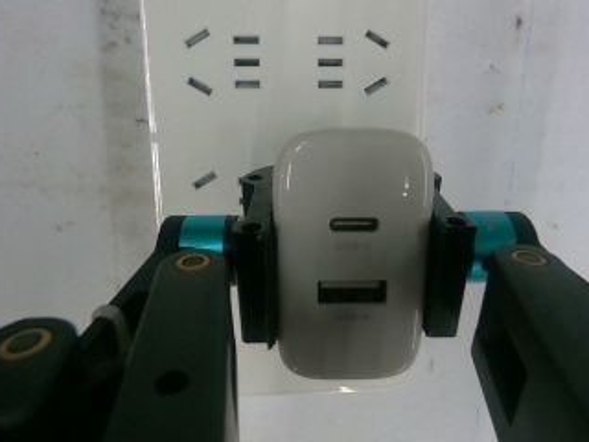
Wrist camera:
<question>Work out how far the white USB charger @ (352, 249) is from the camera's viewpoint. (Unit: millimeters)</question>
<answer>73 mm</answer>
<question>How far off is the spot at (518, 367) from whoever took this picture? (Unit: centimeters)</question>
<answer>6.0 cm</answer>
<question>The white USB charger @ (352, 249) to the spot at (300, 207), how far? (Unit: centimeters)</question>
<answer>1.2 cm</answer>
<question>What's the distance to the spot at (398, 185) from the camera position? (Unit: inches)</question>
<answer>2.8 in</answer>
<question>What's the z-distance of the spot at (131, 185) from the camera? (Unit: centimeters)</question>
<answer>15.5 cm</answer>
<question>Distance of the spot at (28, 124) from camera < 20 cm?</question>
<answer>Yes</answer>
